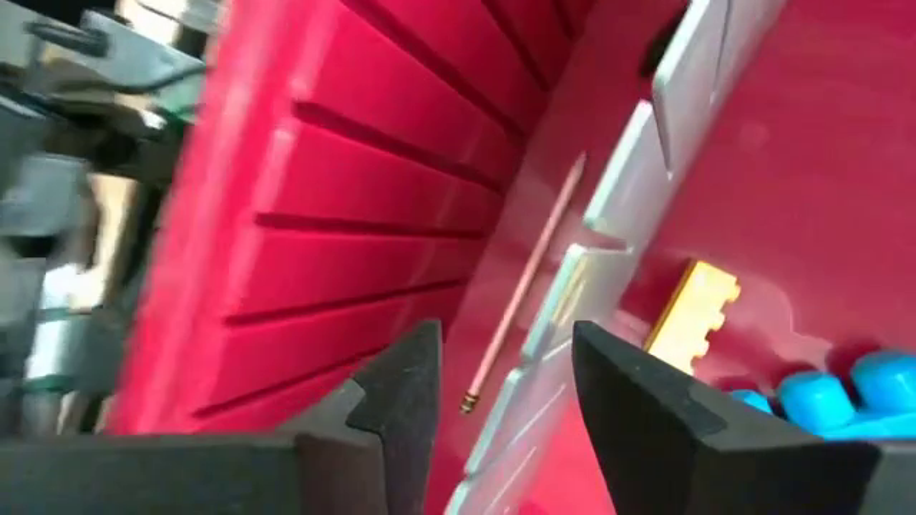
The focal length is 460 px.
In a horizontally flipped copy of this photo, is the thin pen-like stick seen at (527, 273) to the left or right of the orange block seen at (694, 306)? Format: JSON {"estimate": "right"}
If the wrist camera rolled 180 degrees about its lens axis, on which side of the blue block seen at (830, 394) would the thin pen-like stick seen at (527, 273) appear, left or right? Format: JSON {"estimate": "right"}
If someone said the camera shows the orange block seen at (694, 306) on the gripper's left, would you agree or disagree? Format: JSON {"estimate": "disagree"}
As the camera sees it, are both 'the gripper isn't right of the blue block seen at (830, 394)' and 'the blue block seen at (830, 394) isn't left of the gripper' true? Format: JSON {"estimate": "yes"}
